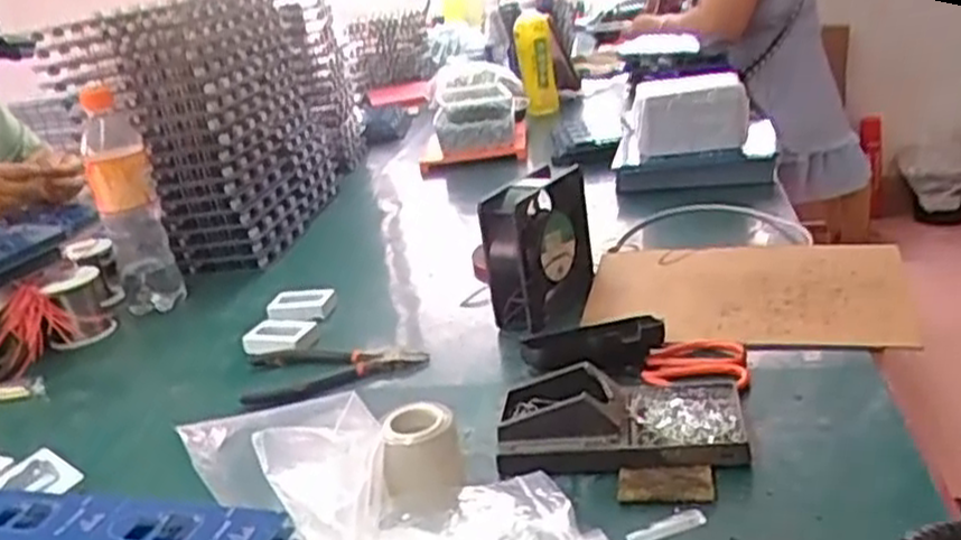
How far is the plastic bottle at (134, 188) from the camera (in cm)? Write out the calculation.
Endpoints: (94, 82), (160, 312)
Actual span ≈ 25.6 cm
Span in the image = √((160 - 94)² + (312 - 82)²) = 239 px
Focal length ≈ 860 px
Depth = focal length · actual span / span in the image = 860 · 25.6 / 239 = 92.1 cm
